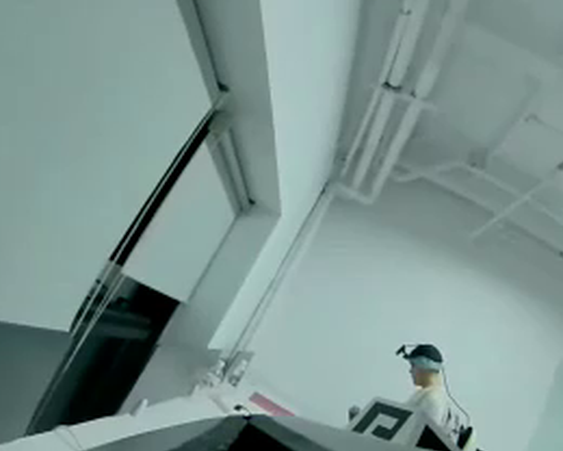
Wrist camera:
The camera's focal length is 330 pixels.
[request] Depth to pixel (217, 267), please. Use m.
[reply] 1.64
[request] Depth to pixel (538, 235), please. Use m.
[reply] 2.97
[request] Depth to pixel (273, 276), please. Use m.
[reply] 2.75
